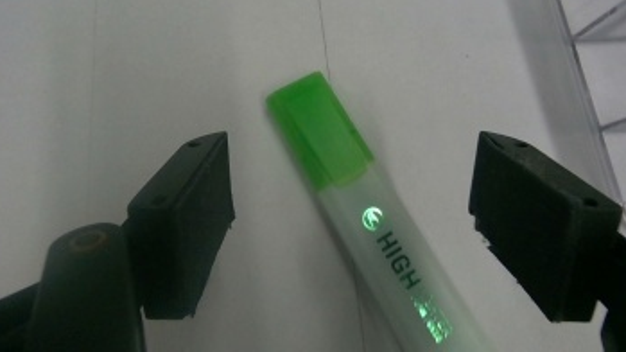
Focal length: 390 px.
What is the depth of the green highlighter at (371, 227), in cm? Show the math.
Physical size ≈ 2.3 cm
Edge pixels: (345, 244), (403, 208)
Size in the image = √((403 - 345)² + (244 - 208)²) = 68 px
Distance = focal length × physical size / size in the image = 390 × 2.3 / 68 = 13.2 cm
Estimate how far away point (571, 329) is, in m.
0.136
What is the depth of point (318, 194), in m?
0.135
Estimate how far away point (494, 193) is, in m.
0.090
